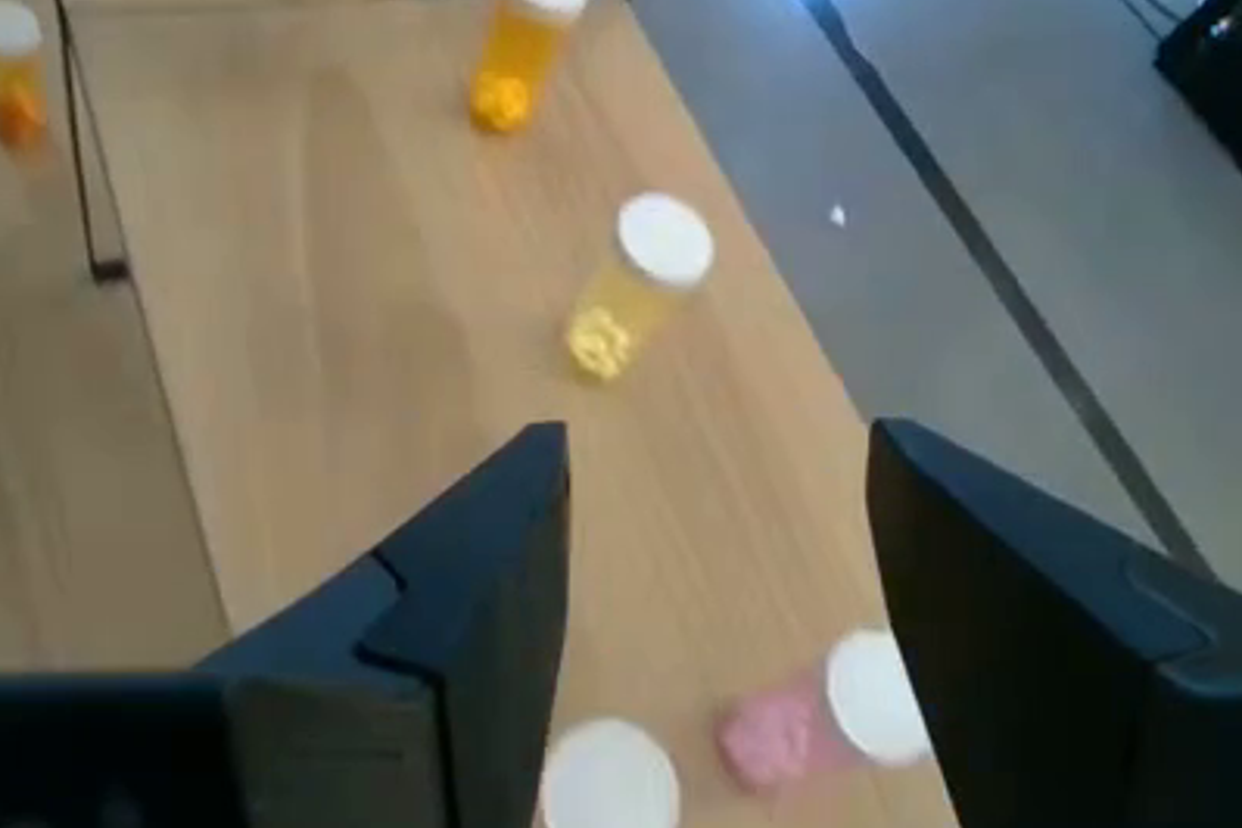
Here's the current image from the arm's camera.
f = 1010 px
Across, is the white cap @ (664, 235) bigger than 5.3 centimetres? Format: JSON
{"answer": false}
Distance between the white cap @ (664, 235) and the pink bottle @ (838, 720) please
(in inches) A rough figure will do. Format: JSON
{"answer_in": 5}
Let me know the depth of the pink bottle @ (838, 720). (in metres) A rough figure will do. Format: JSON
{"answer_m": 0.20}
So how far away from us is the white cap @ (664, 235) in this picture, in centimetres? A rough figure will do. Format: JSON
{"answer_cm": 26}
